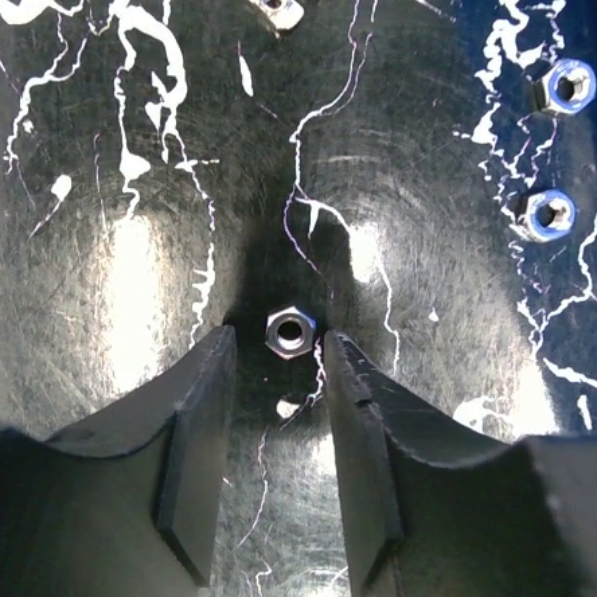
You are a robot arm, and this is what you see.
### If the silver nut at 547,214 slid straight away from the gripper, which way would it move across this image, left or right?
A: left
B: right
B: right

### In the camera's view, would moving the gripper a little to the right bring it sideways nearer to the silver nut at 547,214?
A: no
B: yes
B: yes

